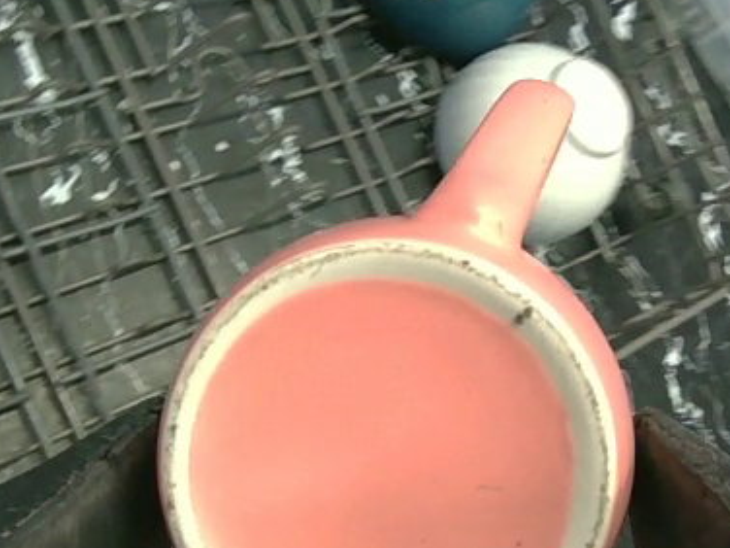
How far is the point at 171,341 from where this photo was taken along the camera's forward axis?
15.43 inches

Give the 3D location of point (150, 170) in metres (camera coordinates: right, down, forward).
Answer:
(-0.101, -0.049, 0.411)

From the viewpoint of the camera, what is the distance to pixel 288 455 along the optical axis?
0.10 metres

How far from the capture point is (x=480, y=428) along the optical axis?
0.10m

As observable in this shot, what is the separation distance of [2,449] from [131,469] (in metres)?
0.27

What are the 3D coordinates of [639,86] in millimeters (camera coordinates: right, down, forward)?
(193, -131, 582)

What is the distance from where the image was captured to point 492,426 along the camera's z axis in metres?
0.10

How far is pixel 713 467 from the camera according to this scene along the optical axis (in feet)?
0.35

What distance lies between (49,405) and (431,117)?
26.1 centimetres

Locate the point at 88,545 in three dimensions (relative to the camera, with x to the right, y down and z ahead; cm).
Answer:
(-3.3, 3.2, 9.9)

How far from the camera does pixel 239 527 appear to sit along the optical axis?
0.10 m

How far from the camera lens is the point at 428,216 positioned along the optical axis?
0.387 feet

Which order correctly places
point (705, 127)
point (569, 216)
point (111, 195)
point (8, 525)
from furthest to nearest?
point (705, 127)
point (569, 216)
point (111, 195)
point (8, 525)

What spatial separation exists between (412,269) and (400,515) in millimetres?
31

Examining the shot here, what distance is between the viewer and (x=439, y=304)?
10.5 centimetres

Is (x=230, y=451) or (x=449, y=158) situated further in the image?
(x=449, y=158)

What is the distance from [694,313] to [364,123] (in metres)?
0.23

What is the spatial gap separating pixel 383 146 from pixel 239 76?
8.6cm

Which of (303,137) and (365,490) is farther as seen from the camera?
(303,137)

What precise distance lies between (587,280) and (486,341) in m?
0.43

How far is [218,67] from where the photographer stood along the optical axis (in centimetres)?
44.0

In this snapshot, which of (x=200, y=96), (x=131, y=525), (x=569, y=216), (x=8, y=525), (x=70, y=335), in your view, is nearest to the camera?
(x=8, y=525)
